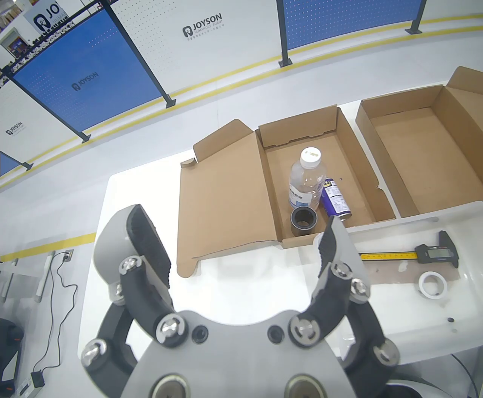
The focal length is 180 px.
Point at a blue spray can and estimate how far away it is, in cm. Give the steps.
Location: (336, 201)
Opposite edges: (323, 205), (342, 195)
Apparent size = sqrt((342 - 323)^2 + (205 - 195)^2) = 21 px
Real size ≈ 4.4 cm
Distance from the camera = focal length * real size / apparent size = 180 * 4.4 / 21 = 37.7 cm
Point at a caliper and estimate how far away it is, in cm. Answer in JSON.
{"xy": [411, 255], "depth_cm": 32.6}
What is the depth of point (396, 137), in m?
0.435
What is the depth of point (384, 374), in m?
0.055
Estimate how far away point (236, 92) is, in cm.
202.6
